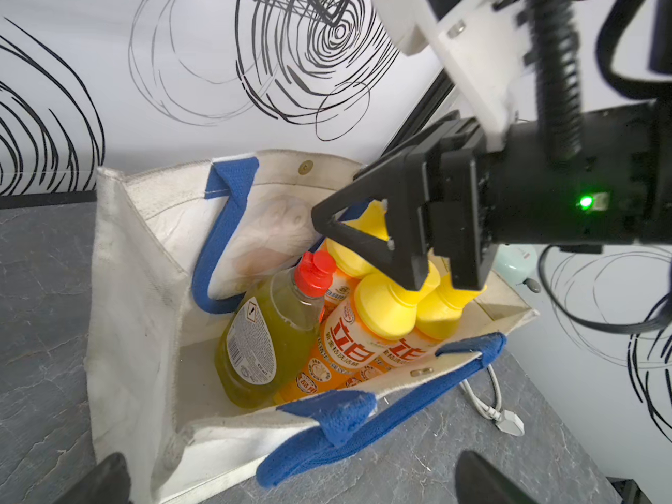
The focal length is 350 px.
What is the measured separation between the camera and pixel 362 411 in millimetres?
166

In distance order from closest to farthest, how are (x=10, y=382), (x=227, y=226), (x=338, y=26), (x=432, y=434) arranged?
1. (x=227, y=226)
2. (x=10, y=382)
3. (x=432, y=434)
4. (x=338, y=26)

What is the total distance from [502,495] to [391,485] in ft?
1.29

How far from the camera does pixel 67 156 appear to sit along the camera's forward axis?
1.314 feet

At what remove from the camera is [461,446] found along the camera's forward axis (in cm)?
50.1

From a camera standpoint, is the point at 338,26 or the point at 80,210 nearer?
the point at 80,210

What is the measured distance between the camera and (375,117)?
28.85 inches

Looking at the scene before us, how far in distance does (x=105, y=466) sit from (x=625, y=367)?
78.6 cm

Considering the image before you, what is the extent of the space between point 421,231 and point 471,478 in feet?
0.35

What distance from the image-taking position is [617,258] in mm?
628

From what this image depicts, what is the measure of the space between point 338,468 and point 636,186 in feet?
1.19

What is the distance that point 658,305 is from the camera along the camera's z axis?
1.983 feet

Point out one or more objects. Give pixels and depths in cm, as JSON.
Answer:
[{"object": "yellow-green bottle", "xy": [254, 340], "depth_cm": 31.3}, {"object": "orange bottles", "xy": [351, 345], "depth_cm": 29.0}]

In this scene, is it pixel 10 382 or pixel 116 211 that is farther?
pixel 10 382

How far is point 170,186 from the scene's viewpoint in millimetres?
196

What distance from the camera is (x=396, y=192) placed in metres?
0.17

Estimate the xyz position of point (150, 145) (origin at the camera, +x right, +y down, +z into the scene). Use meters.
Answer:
(-0.262, -0.140, 0.465)

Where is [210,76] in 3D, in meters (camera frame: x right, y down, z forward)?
(-0.168, -0.217, 0.451)
